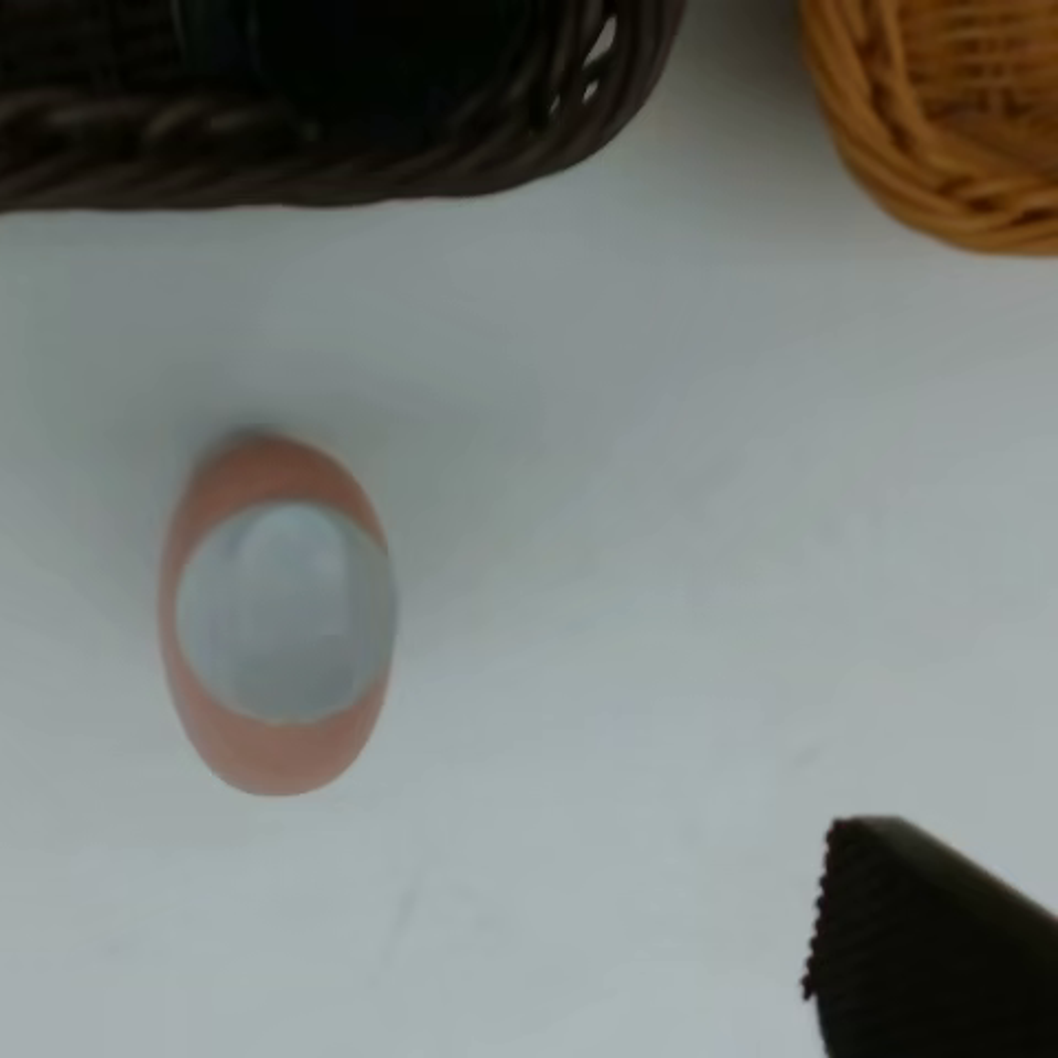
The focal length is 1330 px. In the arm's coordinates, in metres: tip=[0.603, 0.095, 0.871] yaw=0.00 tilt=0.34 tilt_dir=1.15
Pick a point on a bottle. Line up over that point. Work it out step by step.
Bottle: at (276, 611)
Where the gripper would land: (332, 734)
Error right in the picture ≈ -0.008 m
Error up in the picture ≈ 0.018 m
Picture right, in the arm's axes = (cos(yaw), sin(yaw)) = (cos(0.00), sin(0.00)) = (1.000, 0.000)
Picture up, in the arm's axes = (-sin(yaw), cos(yaw)) = (0.000, 1.000)
Move = error right × picture right + error up × picture up = -0.008 × (1.000, 0.000) + 0.018 × (0.000, 1.000) = (-0.008, 0.018) m
New position = tip + move = (0.603, 0.095) + (-0.008, 0.018) = (0.595, 0.113) m
Length of the move = √((-0.008)² + 0.018²) = 0.01970 m
Lined up before the move (within 0.02 m)? 0.01970 < 0.02, so yes
